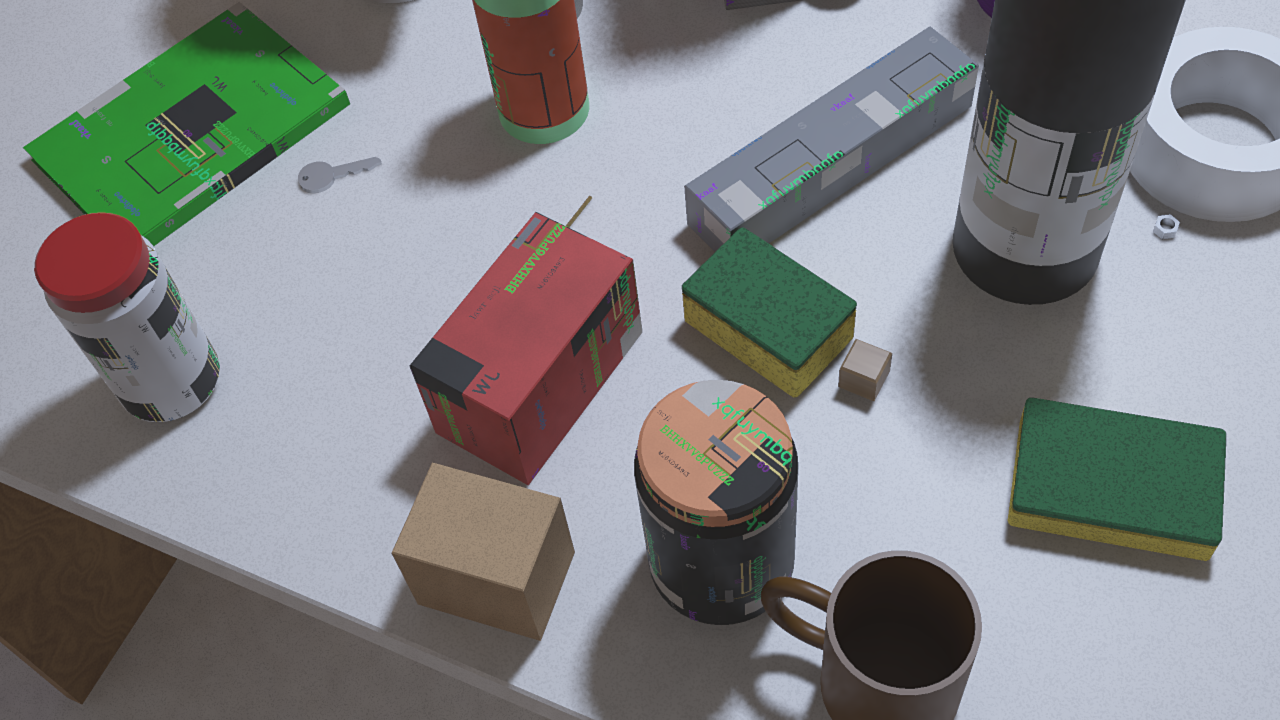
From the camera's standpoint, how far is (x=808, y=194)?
2.957 ft

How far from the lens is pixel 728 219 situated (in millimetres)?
876

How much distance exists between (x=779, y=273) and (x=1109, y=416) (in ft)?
0.652

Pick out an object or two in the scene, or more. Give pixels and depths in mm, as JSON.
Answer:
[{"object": "book", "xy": [188, 125], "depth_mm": 981}]

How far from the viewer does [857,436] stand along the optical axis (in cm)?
83.9

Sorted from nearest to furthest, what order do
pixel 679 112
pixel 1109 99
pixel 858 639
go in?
pixel 1109 99 < pixel 858 639 < pixel 679 112

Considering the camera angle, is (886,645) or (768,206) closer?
(886,645)

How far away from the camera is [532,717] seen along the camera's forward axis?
151.9cm

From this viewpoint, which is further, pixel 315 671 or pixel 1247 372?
pixel 315 671

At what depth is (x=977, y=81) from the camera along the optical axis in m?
0.970

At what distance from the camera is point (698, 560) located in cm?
71.2

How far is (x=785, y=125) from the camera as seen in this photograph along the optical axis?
0.910m

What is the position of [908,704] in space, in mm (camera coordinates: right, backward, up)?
(123, -680, -158)

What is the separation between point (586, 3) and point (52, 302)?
428 millimetres

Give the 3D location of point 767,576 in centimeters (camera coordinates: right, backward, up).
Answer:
(6.4, -74.4, -10.9)

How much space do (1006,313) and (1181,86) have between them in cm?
19.5

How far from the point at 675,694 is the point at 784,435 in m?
0.165

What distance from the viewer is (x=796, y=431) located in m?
0.843
